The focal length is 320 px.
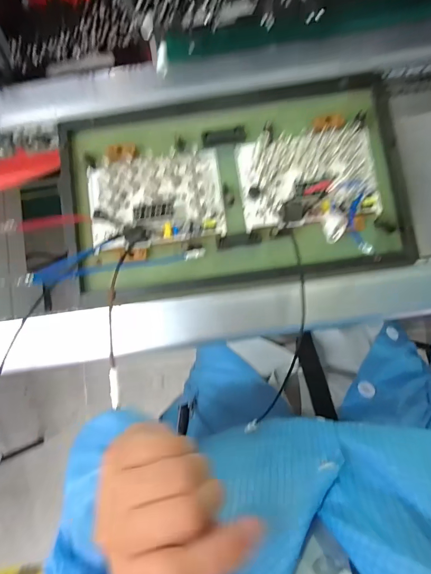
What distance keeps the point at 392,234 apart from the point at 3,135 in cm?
43.3

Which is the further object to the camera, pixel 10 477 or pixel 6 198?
pixel 10 477

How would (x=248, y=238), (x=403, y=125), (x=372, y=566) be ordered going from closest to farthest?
(x=372, y=566) → (x=248, y=238) → (x=403, y=125)

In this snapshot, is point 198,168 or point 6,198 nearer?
point 198,168

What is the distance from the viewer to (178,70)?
0.359 meters

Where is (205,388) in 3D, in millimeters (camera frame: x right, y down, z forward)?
(-15, 152, 480)

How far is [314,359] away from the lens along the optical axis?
39.7 cm

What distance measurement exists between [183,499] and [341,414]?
0.270 metres

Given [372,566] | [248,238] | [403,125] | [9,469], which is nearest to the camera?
[372,566]

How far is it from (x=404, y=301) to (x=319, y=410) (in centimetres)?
17.0

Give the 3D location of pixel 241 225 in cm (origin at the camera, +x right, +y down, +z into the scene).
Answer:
(2.7, -6.4, 33.2)

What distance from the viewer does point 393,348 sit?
46.2 cm

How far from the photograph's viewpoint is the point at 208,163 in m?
0.338

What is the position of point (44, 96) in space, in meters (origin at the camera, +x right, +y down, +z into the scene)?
(-0.197, -0.219, 0.370)

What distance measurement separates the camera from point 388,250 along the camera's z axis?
1.067 ft

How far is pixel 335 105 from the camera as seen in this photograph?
335 millimetres

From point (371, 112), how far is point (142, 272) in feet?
0.943

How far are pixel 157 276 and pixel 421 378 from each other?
391 mm

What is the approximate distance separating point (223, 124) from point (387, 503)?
13.90 inches

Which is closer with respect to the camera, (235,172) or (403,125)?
(235,172)

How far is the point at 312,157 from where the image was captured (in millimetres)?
330

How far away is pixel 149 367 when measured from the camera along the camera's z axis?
1.047 metres

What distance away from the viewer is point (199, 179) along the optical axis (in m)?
0.338
